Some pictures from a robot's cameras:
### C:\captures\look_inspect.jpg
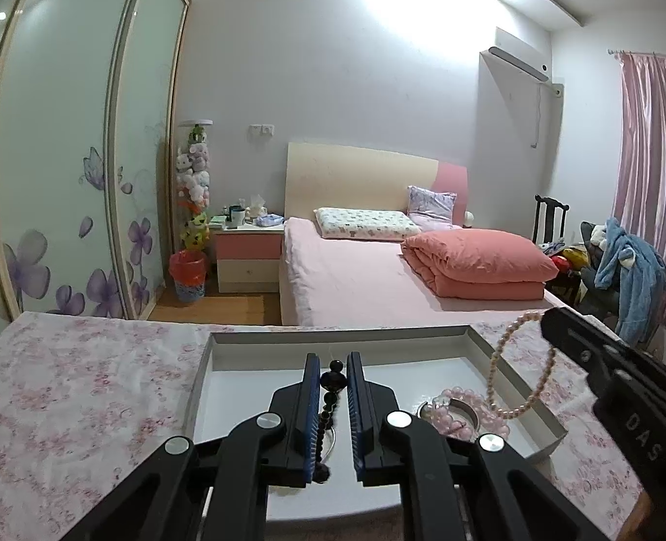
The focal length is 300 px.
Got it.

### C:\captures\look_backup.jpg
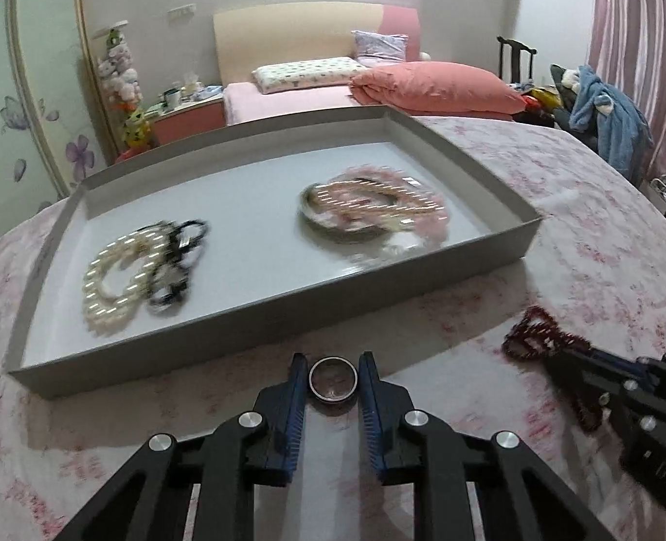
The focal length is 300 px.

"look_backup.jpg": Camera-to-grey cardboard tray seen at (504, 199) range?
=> 18 centimeters.
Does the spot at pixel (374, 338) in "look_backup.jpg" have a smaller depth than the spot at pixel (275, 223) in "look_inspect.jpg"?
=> Yes.
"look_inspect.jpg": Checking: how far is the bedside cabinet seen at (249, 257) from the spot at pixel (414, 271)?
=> 106 centimeters.
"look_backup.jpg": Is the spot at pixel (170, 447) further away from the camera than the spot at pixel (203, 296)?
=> No.
